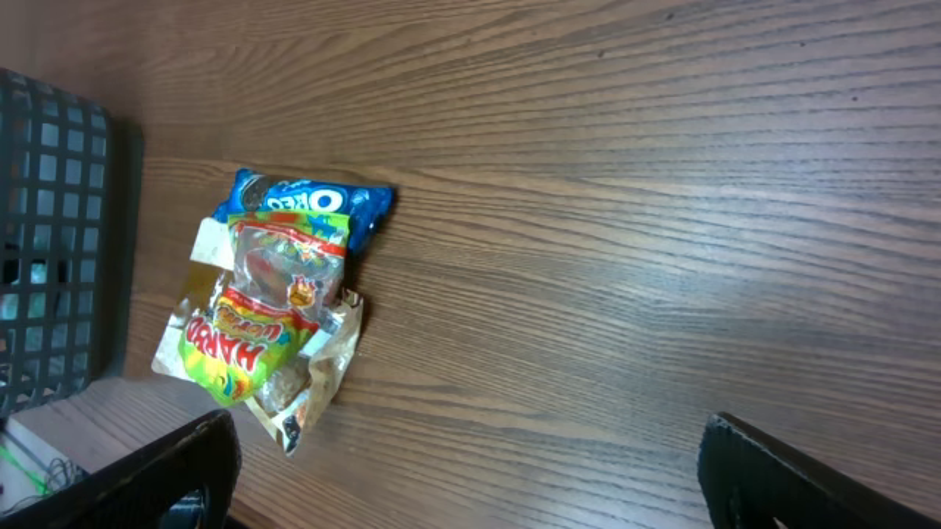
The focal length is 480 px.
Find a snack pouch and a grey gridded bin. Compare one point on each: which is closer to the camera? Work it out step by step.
Snack pouch: pixel (259, 193), depth ~ 42.7 cm
Grey gridded bin: pixel (69, 153), depth ~ 51.6 cm
Comparison: 42.7 < 51.6
Closer: snack pouch
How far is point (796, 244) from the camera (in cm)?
26.5
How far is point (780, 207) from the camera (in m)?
0.269
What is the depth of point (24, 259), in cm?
49.4
